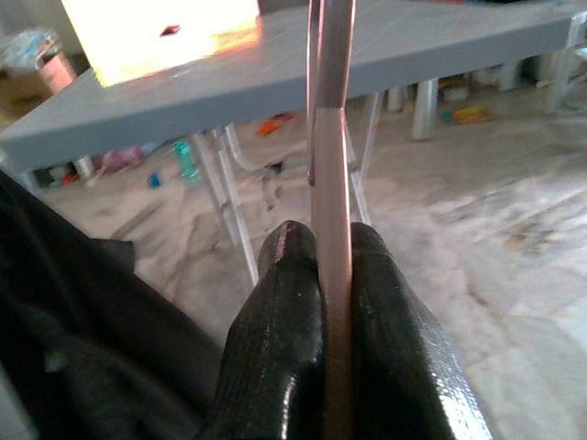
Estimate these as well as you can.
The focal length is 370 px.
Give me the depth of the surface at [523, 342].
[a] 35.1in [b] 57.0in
a

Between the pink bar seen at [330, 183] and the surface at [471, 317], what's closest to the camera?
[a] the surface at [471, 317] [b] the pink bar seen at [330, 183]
b

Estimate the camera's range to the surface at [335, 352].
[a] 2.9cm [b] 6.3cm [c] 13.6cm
b

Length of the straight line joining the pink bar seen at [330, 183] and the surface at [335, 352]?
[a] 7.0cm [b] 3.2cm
b

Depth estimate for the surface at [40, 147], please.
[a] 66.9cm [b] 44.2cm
b

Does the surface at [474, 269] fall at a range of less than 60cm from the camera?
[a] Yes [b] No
b

